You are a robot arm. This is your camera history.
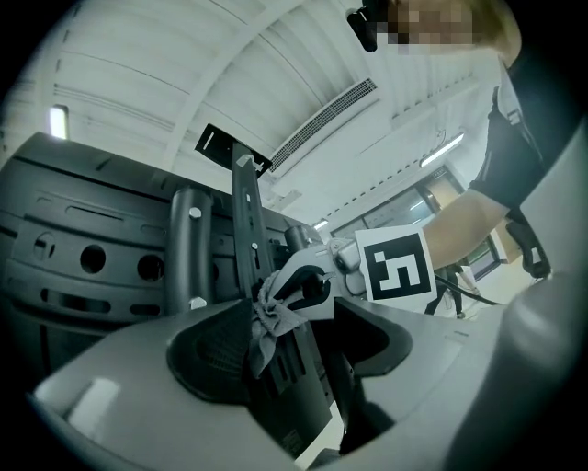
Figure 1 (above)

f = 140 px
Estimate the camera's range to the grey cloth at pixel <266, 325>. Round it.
About 13cm.
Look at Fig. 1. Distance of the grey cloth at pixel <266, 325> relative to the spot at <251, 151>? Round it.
About 47cm.
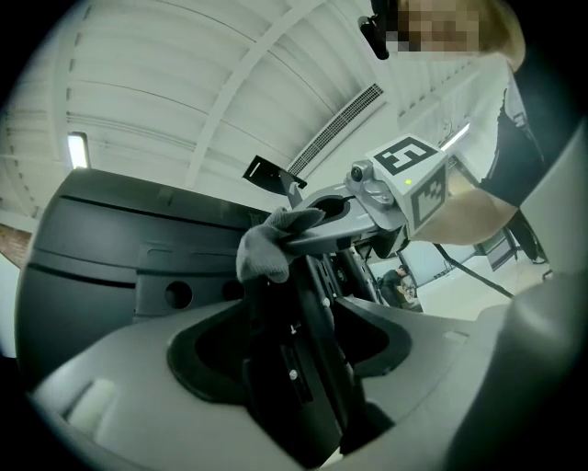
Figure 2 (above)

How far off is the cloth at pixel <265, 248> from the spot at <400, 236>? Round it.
About 13cm.
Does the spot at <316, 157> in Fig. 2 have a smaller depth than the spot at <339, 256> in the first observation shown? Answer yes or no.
No.
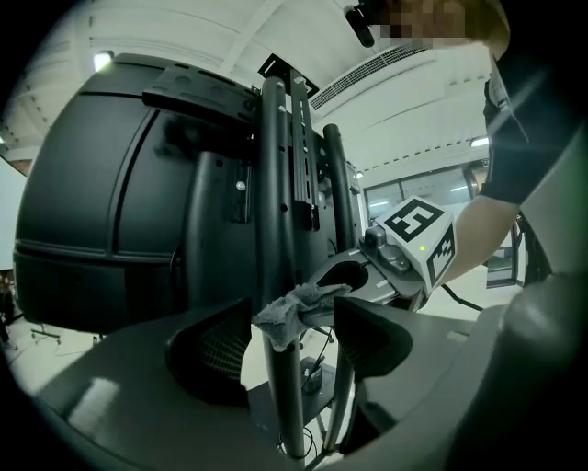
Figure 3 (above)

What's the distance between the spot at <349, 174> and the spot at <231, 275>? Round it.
About 49cm.
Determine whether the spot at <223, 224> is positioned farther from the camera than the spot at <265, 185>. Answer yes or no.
Yes.
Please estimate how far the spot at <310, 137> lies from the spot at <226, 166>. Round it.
About 23cm.
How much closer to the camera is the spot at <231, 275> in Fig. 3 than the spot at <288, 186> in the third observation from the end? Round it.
154cm.
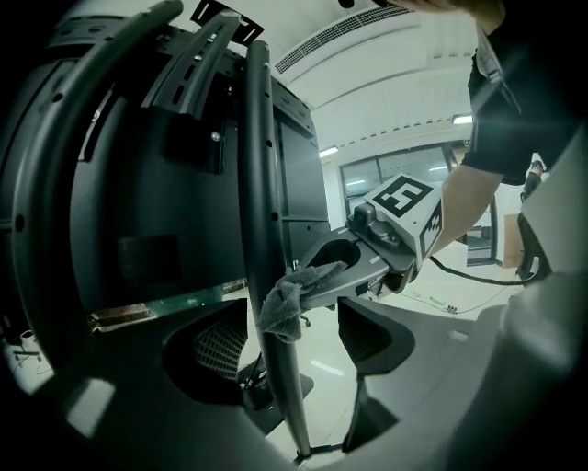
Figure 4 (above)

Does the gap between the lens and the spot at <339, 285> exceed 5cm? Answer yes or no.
Yes.
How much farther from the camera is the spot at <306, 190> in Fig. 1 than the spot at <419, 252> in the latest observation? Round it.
184cm.
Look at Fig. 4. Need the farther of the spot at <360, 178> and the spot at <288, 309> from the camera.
The spot at <360, 178>.
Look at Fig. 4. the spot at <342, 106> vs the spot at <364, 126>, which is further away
The spot at <364, 126>.
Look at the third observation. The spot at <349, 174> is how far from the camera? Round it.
About 47cm.
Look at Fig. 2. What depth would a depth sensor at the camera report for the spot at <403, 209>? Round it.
About 10cm.
